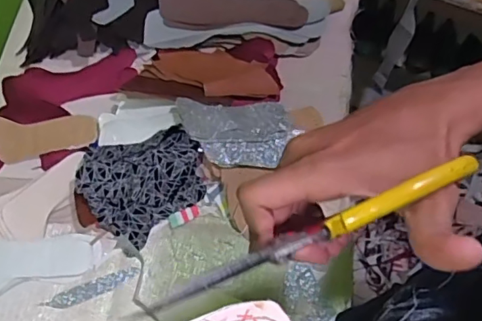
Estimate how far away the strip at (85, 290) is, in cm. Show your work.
Edge pixels: (44, 306), (139, 268)
Actual size: about 14.1 cm
Apparent size = sqrt((139 - 44)^2 + (306 - 268)^2) = 102 px
Focal length: about 520 px
Depth = focal length * actual size / apparent size = 520 * 14.1 / 102 = 71.9 cm
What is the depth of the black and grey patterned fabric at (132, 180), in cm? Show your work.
Edge pixels: (89, 218), (189, 135)
Actual size: about 19.2 cm
Apparent size = sqrt((189 - 89)^2 + (218 - 135)^2) = 130 px
Depth = focal length * actual size / apparent size = 520 * 19.2 / 130 = 76.8 cm
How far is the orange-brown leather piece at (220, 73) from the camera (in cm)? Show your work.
Edge pixels: (155, 55), (278, 95)
Actual size: about 21.7 cm
Apparent size = sqrt((278 - 155)^2 + (95 - 55)^2) = 129 px
Depth = focal length * actual size / apparent size = 520 * 21.7 / 129 = 87.5 cm
